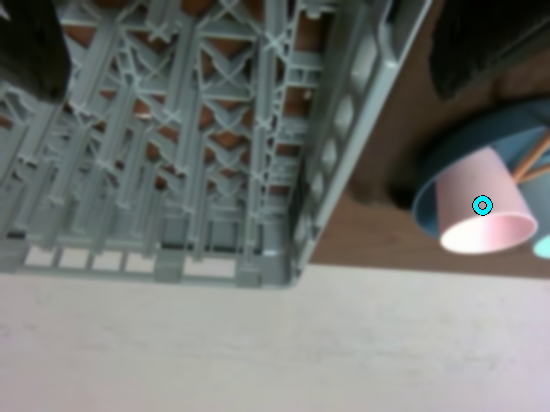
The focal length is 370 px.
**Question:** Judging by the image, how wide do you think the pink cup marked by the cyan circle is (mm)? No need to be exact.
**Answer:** 72 millimetres

